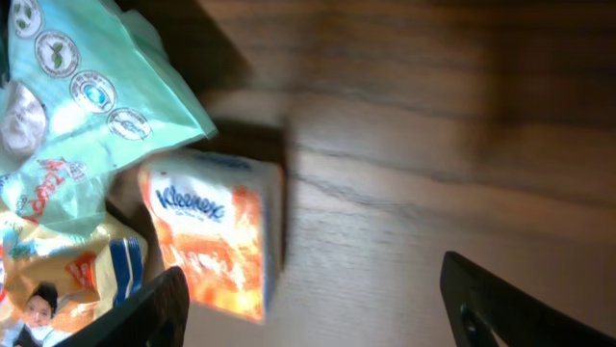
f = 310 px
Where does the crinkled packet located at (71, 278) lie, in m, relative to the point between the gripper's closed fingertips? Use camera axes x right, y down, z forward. (-0.124, 0.021, 0.069)
